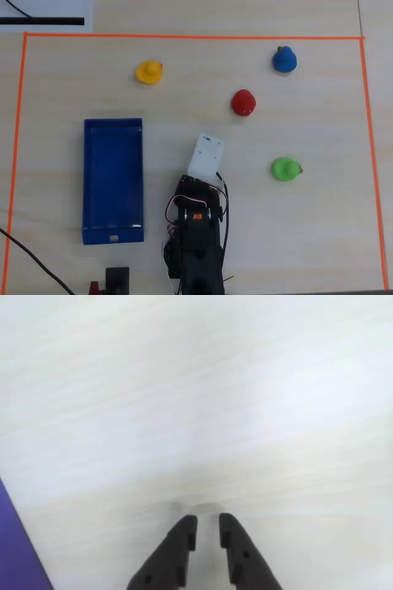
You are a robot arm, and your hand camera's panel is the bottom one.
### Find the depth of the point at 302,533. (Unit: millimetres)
121 mm

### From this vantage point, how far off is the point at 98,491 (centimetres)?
14.3 cm

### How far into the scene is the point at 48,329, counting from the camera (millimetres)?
147 mm

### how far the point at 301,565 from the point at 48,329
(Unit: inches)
8.6 in

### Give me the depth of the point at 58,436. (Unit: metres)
0.147 m

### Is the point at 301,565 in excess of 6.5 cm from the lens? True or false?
true

